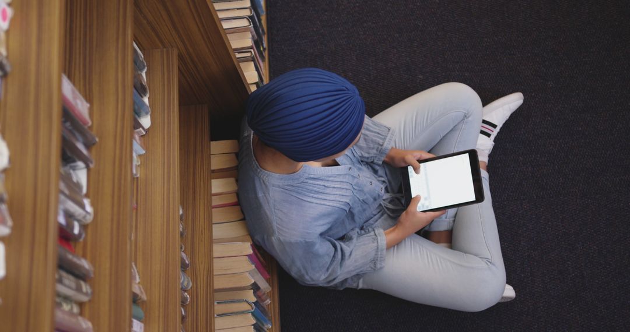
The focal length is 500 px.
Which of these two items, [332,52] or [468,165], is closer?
[468,165]

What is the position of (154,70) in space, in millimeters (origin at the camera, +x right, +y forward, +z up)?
(-327, 1023, 195)

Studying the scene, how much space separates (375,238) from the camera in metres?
1.32

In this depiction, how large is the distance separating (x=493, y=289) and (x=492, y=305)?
0.18m

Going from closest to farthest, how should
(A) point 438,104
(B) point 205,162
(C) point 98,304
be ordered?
(C) point 98,304, (B) point 205,162, (A) point 438,104

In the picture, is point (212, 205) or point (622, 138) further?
point (622, 138)

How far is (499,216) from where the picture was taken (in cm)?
170

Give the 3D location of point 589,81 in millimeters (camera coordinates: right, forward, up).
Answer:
(958, 1755, 294)

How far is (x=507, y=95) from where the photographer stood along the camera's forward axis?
1712 mm

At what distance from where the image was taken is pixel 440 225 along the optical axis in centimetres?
148

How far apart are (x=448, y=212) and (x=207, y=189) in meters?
0.69

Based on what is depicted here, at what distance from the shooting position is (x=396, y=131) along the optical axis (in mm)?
1486

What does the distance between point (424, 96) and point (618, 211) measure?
772mm

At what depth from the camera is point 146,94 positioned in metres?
0.96

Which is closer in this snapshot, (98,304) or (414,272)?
(98,304)

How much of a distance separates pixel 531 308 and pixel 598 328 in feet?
0.66

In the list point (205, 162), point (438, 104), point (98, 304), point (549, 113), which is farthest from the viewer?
point (549, 113)

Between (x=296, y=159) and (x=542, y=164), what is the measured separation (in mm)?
1062

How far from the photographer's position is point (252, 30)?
158cm

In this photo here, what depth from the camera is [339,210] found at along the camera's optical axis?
48.8 inches

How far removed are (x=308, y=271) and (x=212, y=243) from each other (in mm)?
244

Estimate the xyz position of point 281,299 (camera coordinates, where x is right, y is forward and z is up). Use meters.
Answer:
(-0.11, 1.72, -0.46)

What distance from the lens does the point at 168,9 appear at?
3.20 feet
